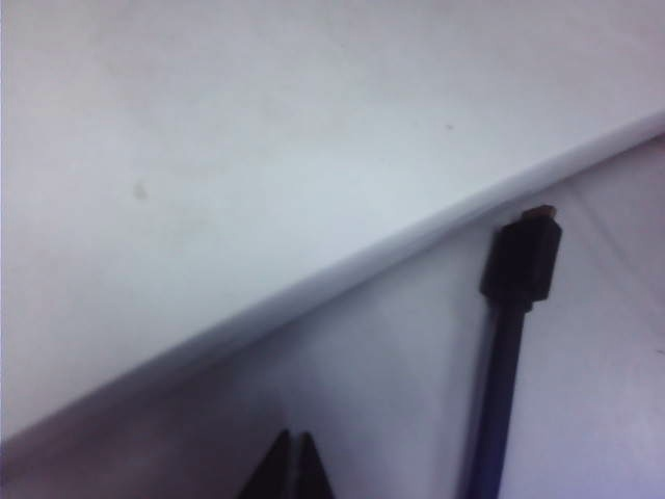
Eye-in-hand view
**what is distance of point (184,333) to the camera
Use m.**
0.091 meters

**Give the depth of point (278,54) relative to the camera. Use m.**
0.132 meters

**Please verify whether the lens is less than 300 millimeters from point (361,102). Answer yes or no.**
yes

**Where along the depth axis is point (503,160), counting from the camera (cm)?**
12.4 centimeters

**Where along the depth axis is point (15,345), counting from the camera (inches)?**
3.4 inches

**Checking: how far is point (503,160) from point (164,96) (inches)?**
3.5 inches

